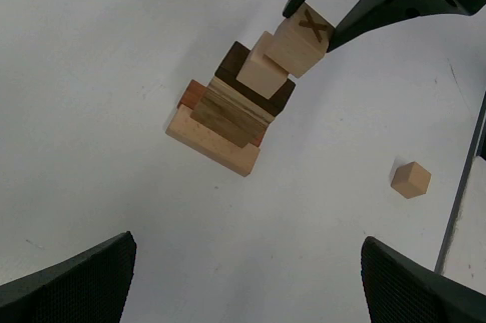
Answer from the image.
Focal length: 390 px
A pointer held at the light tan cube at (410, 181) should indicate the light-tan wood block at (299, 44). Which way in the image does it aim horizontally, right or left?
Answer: Left.
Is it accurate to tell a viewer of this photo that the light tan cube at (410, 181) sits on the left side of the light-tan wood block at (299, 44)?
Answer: No.
